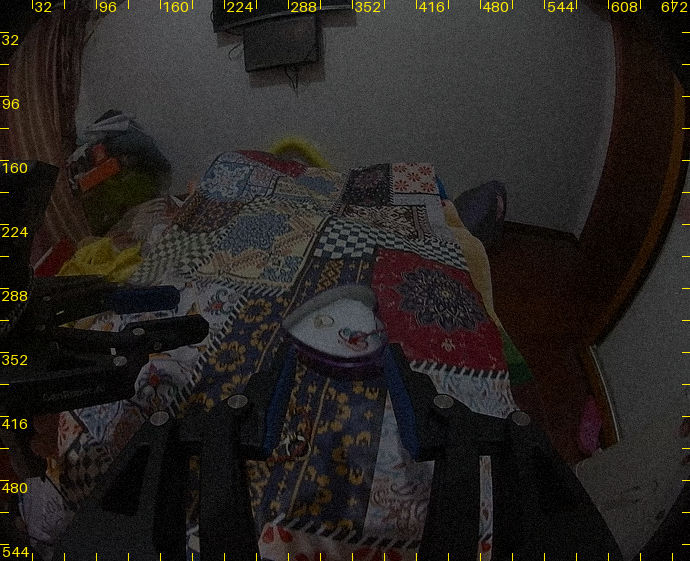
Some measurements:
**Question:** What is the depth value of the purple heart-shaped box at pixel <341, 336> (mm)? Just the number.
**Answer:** 242

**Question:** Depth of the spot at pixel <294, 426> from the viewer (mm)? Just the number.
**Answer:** 195

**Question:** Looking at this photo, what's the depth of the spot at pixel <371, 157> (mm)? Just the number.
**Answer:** 1343

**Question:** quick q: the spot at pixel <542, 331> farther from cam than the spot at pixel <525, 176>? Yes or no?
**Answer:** No.

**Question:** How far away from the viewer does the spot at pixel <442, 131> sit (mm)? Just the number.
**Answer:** 1178

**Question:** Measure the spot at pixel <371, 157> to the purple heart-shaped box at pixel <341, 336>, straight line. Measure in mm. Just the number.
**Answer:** 1348

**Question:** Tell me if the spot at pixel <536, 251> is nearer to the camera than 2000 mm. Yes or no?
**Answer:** Yes.

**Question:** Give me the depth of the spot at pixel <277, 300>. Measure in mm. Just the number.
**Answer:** 323

